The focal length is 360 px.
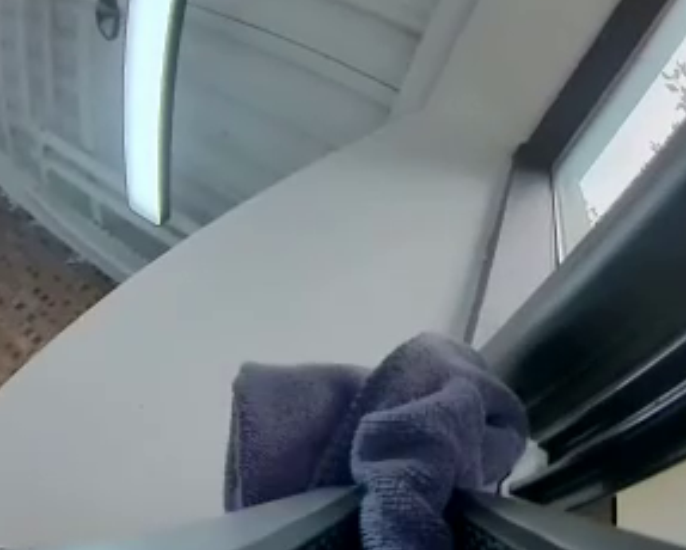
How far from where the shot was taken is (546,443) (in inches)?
5.49

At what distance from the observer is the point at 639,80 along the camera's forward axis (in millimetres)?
596

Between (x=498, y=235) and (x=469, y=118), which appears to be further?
(x=469, y=118)

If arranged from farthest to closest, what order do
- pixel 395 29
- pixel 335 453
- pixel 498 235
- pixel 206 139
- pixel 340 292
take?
1. pixel 206 139
2. pixel 395 29
3. pixel 498 235
4. pixel 340 292
5. pixel 335 453

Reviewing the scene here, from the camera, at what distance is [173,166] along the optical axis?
1.86 metres

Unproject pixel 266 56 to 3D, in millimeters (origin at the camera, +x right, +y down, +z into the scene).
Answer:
(-316, -852, 1345)

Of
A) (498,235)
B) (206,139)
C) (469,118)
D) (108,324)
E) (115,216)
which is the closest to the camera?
(108,324)

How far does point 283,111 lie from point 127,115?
598 mm

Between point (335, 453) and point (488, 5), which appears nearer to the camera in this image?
point (335, 453)

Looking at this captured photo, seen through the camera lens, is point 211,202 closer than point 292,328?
No

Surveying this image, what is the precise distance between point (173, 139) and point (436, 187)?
5.404ft

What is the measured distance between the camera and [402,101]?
107.1 centimetres

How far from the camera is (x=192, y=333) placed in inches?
10.72

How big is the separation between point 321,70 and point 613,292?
55.46 inches

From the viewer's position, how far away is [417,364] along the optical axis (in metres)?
0.11

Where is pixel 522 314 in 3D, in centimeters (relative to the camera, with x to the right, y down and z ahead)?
(9.1, 1.9, 16.9)

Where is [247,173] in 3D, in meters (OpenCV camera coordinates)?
(-0.450, -0.475, 1.702)

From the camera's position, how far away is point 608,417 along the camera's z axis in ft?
0.39

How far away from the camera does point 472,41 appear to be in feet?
2.63

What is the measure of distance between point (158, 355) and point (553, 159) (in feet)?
3.02

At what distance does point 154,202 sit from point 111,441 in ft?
4.84

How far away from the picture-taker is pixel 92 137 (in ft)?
5.92

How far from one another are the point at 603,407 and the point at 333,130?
1.43 meters
